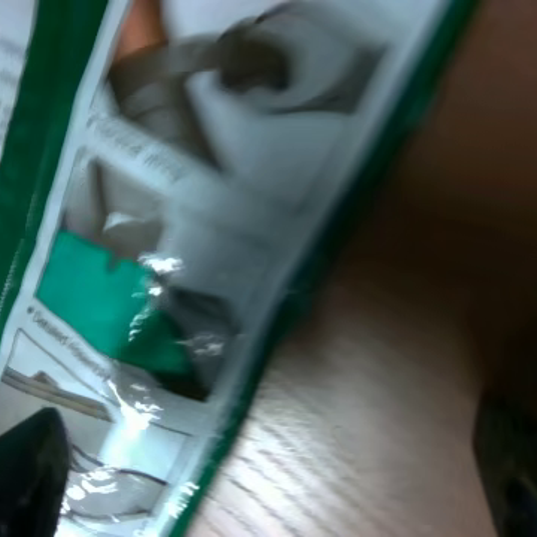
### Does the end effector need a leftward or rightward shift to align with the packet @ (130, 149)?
Left

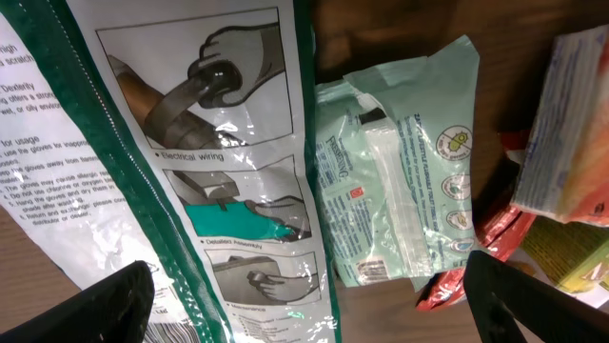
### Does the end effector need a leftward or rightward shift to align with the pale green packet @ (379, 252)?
Right

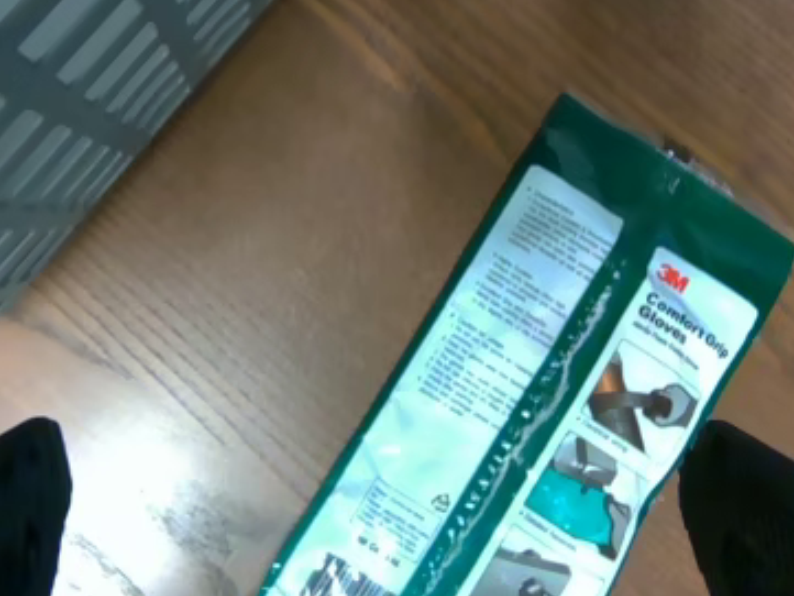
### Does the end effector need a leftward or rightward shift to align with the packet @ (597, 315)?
Right

